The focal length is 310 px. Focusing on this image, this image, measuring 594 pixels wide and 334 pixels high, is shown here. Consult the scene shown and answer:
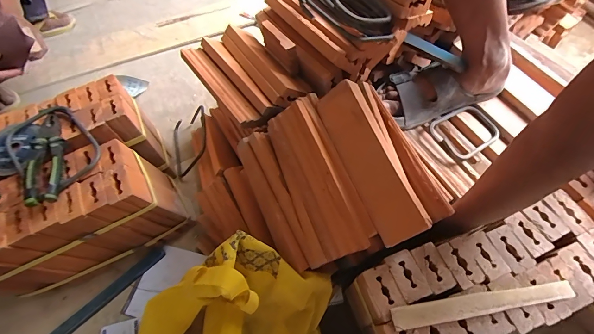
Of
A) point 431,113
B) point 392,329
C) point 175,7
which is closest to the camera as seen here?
point 392,329

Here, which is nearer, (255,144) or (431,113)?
(255,144)

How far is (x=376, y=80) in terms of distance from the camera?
65.1 centimetres

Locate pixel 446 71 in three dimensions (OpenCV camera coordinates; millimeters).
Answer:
(255, -164, 531)

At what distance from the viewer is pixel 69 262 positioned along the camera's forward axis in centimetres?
57.3

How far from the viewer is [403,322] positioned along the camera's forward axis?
1.283 feet

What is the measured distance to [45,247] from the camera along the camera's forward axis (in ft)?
1.650

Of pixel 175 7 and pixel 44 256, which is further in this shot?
pixel 175 7

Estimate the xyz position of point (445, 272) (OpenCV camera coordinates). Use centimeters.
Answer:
(20.3, 14.4, 42.5)

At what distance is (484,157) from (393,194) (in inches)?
9.86

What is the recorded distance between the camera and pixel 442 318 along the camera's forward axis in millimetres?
393

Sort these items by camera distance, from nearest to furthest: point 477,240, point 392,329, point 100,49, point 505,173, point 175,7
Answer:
point 505,173 < point 392,329 < point 477,240 < point 100,49 < point 175,7

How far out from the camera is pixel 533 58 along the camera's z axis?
652mm

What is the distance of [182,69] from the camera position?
3.111 feet

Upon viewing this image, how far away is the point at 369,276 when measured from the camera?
0.426 meters

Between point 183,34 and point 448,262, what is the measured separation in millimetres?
993

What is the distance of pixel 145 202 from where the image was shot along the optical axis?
0.533 meters

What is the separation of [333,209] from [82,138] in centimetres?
45.7

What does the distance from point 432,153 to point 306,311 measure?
348mm

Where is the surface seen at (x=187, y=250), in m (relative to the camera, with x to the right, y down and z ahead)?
(-0.234, 0.179, 0.669)

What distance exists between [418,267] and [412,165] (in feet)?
0.466

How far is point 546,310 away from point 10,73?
3.634 feet

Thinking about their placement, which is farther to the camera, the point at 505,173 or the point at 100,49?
the point at 100,49
